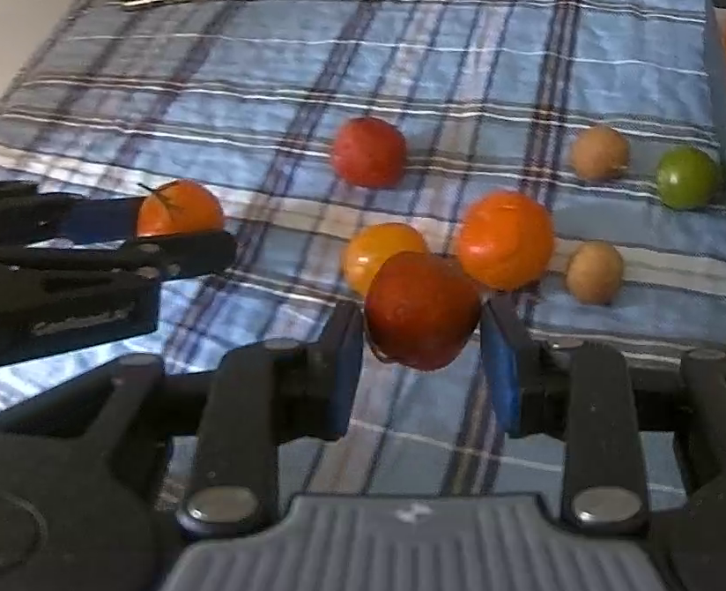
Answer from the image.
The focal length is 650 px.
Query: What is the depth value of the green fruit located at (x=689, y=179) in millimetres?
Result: about 241 millimeters
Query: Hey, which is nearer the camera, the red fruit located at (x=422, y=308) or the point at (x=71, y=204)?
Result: the red fruit located at (x=422, y=308)
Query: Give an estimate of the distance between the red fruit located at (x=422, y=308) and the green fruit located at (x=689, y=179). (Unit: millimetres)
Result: about 165 millimeters
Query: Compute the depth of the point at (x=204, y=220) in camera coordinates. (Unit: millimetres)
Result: about 268 millimeters
